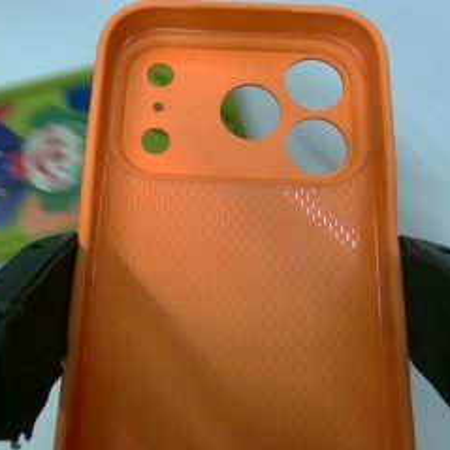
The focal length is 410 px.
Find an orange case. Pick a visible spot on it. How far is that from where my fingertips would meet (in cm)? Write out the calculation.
Where the fingertips would meet: pixel (226, 249), depth ≈ 11.2 cm
Orange case: pixel (240, 341), depth ≈ 8.6 cm
Forward = object depth - fingertip depth = 8.6 - 11.2 = -2.6 cm
Right of the fingertips ≈ 0.1 cm
Down from the fingertips ≈ 1.8 cm
Straight-line distance = √(forward² + right² + down²) = √((-2.6)² + 0.1² + 1.8²) = 3.2 cm
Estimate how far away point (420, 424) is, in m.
0.14
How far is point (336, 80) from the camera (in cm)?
18.3
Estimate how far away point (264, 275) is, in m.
0.09
